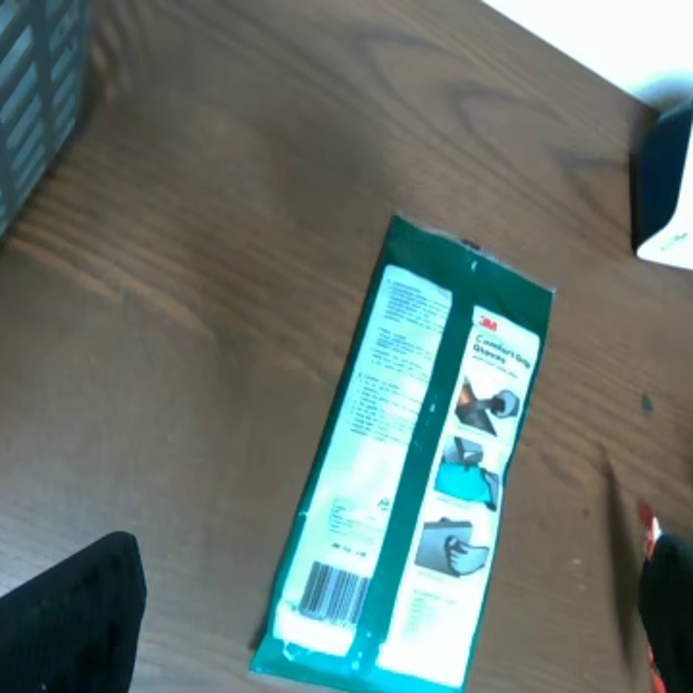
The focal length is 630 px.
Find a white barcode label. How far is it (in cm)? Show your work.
Pixel: (333, 597)
Edges: (305, 587), (362, 606)
Span in the image = √((362 - 305)² + (606 - 587)²) = 60 px
Physical span ≈ 3.6 cm
Distance = focal length · physical span / span in the image = 630 · 3.6 / 60 = 37.8 cm
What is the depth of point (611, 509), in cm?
46.4
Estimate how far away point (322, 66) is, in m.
0.445
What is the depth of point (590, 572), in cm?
44.7
